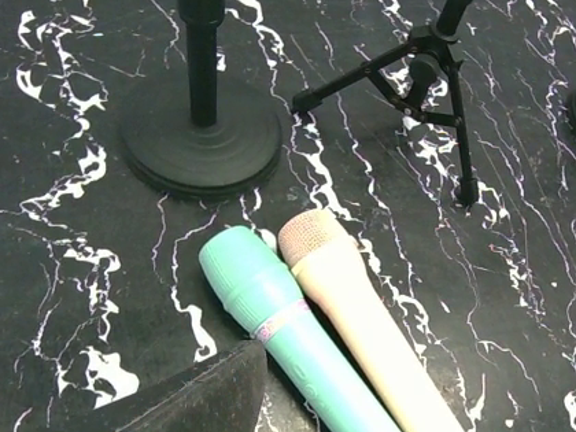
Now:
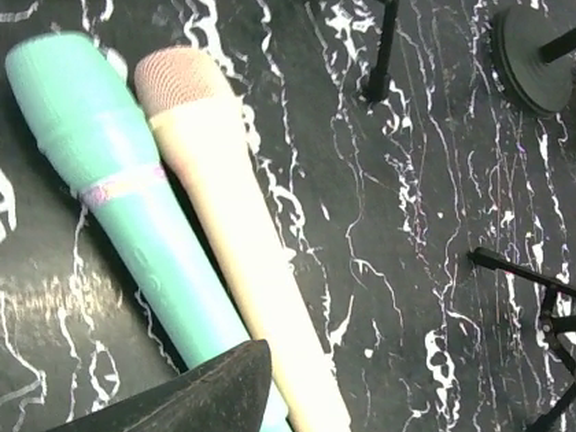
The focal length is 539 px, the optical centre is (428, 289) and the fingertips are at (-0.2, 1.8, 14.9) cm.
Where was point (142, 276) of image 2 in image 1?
[303, 387]
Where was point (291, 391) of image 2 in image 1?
out of view
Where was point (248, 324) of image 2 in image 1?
[391, 412]
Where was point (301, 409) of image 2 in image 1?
out of view
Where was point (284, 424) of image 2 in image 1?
out of view
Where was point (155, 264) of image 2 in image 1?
[310, 375]
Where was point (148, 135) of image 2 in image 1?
[292, 280]
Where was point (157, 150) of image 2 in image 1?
[300, 290]
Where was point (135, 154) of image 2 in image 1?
[284, 297]
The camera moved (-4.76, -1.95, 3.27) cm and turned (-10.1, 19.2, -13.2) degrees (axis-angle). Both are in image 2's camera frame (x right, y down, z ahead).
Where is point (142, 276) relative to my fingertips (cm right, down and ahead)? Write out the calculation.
Same point in image 1: (303, 387)
Lens distortion: small
Without the rotation = (303, 387) rotated by (10.1, -19.2, 13.2) degrees = (81, 240)
Parallax in x = 81 - 142 = -61 px
Pixels from centre = 81 - 428 = -347 px
Depth = (focal length · move right - pixels from centre · move ahead) / parallax = (539 · (-4.76) - (-347) · 3.27) / (-61) = (-2565.64 - (-1134.69)) / (-61) = -1430.95 / (-61) = 23.5 cm
Right of the camera ≈ -12.6 cm
Down from the camera ≈ -0.6 cm
Offset = (right, down, depth) - fingertips = (-12.6, -0.6, 23.5) - (-0.2, 1.8, 14.9) = (-12.4, -2.4, 8.6) cm
Between the fingers? no
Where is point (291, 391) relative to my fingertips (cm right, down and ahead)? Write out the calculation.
Same point in image 1: out of view, so can't triangulate
Depth by eye ≈ 28.6 cm
Right of the camera = (x - centre x) · depth / focal length = (291 - 428) · 28.6 / 539 = -7.3 cm
Down from the camera = (y - centre y) · depth / focal length = (391 - 289) · 28.6 / 539 = 5.4 cm
Offset = (right, down, depth) - fingertips = (-7.3, 5.4, 28.6) - (-0.2, 1.8, 14.9) = (-7.1, 3.6, 13.7) cm
Between the fingers? no
